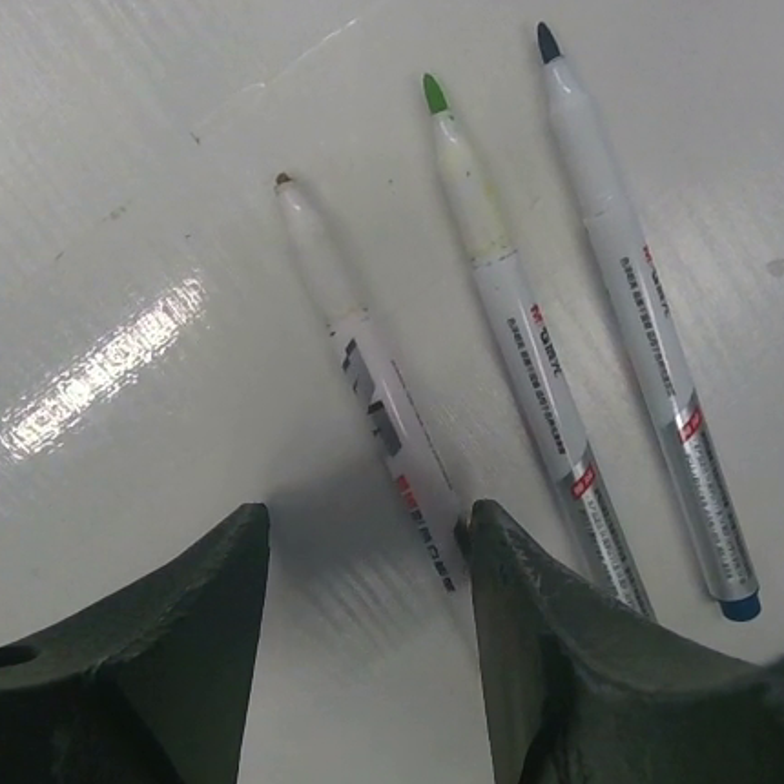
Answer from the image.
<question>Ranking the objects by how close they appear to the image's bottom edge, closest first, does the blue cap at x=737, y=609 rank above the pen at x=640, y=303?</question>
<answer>yes</answer>
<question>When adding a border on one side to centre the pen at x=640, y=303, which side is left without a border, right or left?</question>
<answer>left</answer>
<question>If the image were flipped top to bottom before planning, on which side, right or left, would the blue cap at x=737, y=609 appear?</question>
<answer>right</answer>
